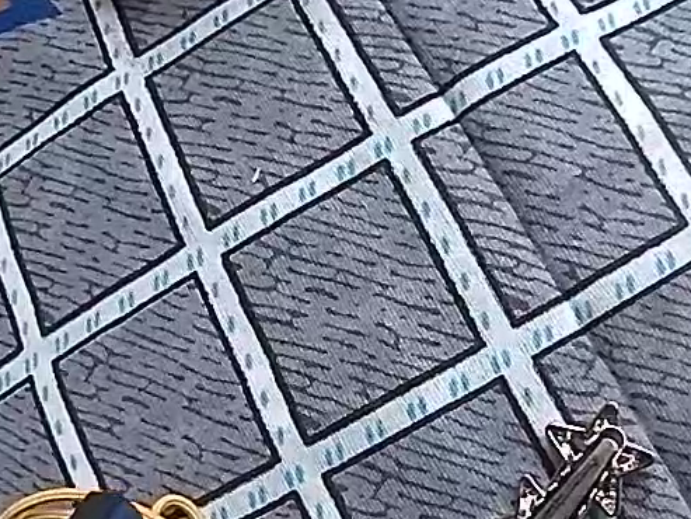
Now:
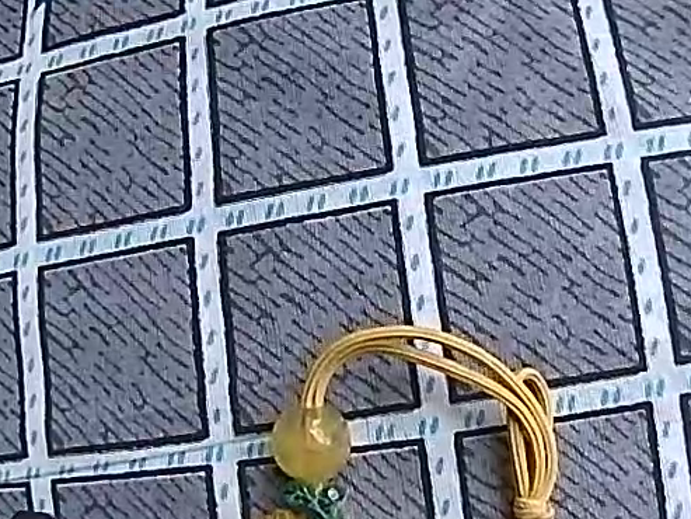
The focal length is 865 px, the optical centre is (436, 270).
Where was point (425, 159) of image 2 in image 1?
[45, 329]
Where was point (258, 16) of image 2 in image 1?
out of view
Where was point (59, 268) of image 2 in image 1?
out of view
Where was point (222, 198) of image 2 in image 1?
out of view
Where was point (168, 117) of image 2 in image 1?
out of view
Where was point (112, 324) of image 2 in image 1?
out of view
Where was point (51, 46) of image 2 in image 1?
out of view
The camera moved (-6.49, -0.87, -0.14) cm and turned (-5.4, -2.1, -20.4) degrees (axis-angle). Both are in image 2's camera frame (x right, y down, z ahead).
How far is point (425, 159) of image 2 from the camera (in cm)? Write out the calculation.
Same point in image 1: (45, 329)
Lens distortion: too large to triangulate
Depth ≈ 15.9 cm
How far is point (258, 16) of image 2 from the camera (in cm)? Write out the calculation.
Same point in image 1: out of view, so can't triangulate
Depth ≈ 16.8 cm
